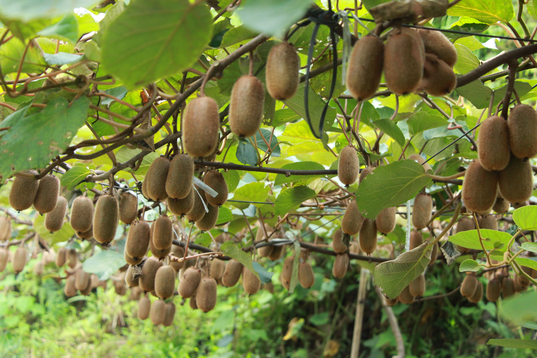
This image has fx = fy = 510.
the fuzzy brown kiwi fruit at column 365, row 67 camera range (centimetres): 50
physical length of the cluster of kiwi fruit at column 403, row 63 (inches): 4
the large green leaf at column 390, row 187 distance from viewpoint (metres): 0.73
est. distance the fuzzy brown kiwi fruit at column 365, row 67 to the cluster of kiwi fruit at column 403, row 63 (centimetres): 4
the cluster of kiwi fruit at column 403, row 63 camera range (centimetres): 49
